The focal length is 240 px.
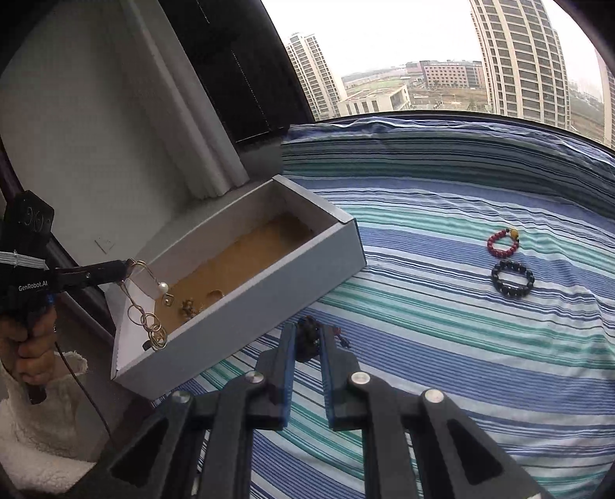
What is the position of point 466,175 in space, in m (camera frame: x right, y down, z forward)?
(0.378, -0.184, 0.467)

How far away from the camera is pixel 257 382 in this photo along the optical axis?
7.2cm

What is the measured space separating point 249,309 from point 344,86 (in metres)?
0.729

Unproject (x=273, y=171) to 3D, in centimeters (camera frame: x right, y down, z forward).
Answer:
(-12.6, -29.6, 87.3)

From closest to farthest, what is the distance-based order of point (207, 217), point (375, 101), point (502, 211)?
point (502, 211), point (375, 101), point (207, 217)

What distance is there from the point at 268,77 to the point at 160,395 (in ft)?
3.258

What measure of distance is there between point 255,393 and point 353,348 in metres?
0.256

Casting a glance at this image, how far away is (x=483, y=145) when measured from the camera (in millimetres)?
400

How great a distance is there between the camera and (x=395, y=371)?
25.3cm

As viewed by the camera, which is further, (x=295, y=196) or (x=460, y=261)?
(x=295, y=196)

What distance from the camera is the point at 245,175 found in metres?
0.918

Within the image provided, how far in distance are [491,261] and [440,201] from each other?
0.604ft

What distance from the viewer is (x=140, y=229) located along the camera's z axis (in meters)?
0.932

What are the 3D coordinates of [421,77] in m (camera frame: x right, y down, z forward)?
(0.324, -0.503, 0.504)

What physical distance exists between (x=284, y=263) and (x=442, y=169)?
1.492 feet

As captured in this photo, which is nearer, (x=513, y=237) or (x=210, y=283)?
(x=513, y=237)

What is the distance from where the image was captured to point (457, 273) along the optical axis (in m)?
0.317

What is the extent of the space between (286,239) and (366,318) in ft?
0.886

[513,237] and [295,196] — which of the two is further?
[295,196]

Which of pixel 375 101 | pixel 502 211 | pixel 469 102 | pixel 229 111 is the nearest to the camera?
pixel 502 211

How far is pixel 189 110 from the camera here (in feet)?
2.366

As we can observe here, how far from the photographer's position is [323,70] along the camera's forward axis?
64.1cm

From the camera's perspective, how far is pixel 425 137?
485 mm
